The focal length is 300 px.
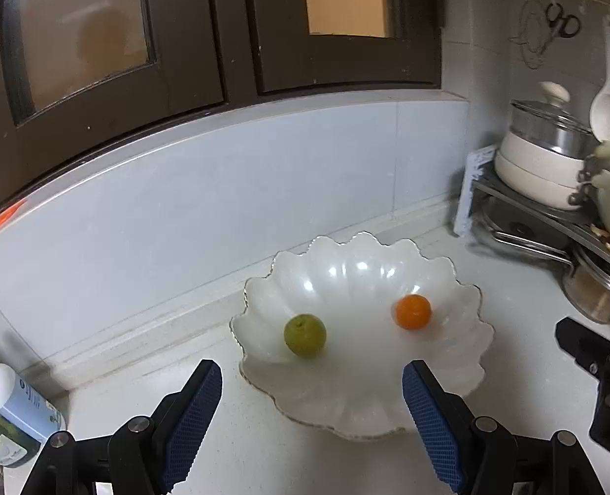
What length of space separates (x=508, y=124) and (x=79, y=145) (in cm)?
77.8

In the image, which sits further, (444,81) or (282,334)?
(444,81)

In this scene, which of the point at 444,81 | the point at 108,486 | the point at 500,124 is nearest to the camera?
the point at 108,486

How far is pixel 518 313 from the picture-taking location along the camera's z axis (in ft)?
1.18

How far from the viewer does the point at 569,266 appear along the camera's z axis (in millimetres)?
360

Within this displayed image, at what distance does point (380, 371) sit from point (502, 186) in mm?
347

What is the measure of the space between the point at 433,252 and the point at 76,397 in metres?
0.61

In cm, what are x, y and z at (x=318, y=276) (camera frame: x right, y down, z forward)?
(1.8, 3.9, 41.1)

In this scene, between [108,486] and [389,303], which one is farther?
[389,303]

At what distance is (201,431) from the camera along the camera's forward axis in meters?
0.08

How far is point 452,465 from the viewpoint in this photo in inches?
2.18

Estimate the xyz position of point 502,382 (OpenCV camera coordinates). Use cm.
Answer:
(23.8, 15.4, 27.9)

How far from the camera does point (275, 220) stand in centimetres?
38.7

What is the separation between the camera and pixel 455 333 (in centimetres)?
31.2

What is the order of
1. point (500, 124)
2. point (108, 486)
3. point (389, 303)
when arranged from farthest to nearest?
1. point (500, 124)
2. point (389, 303)
3. point (108, 486)

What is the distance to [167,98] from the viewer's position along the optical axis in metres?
0.30

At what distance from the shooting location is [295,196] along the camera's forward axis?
0.38 metres

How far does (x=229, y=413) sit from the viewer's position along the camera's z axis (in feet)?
0.95

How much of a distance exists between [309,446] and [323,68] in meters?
0.47

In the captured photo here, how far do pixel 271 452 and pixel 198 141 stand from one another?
12.89 inches

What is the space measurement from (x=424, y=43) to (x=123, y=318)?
0.64 m

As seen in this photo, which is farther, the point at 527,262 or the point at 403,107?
the point at 527,262

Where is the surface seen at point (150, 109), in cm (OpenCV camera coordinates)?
(-18.1, -16.8, 30.0)
